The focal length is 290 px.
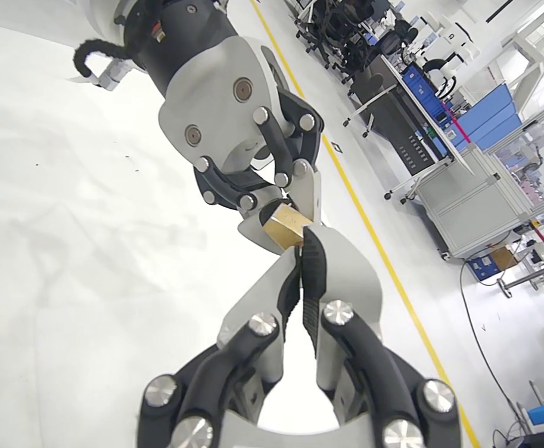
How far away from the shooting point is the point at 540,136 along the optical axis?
2.427 meters

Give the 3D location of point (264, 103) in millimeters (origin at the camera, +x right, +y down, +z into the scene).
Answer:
(-3, -57, 136)

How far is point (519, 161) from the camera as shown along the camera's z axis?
2.537m

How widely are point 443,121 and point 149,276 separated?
3217 millimetres

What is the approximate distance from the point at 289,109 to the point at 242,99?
2.3 centimetres

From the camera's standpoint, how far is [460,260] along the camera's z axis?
3084 millimetres

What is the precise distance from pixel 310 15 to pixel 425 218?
3677 mm

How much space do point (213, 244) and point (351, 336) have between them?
1.036 feet

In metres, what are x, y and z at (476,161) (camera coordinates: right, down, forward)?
(2.054, -0.637, 2.702)

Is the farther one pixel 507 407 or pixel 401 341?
pixel 507 407

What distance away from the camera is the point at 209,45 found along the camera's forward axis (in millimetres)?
144

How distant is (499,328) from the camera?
2700mm

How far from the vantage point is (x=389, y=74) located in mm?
3480

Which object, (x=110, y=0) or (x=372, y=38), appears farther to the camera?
(x=372, y=38)

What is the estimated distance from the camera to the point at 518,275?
13.106 ft

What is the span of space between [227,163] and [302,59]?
13.936ft

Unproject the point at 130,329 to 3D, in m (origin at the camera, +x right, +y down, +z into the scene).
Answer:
(-0.135, 0.101, 0.265)

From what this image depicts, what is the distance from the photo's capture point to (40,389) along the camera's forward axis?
206 mm

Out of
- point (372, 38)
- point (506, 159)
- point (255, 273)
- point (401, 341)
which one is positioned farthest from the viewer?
point (372, 38)

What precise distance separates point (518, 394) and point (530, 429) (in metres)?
0.320

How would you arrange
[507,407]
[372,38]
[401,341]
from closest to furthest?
[401,341], [507,407], [372,38]

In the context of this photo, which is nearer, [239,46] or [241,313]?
[241,313]

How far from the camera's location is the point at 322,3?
4464mm
